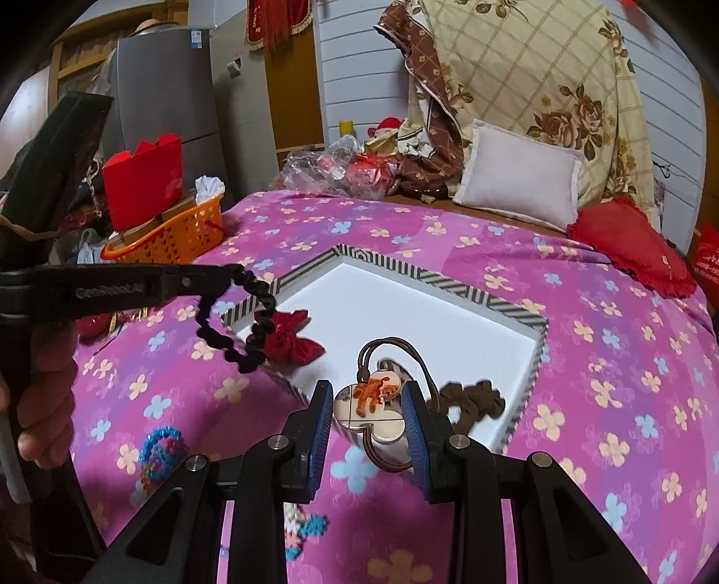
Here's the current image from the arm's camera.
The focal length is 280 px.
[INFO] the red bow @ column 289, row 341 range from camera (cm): 29.4
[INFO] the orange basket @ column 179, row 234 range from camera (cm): 48.8
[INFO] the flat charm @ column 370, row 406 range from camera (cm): 11.9
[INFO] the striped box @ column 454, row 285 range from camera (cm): 33.4
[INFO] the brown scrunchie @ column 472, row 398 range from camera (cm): 21.2
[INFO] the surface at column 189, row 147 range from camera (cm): 95.7
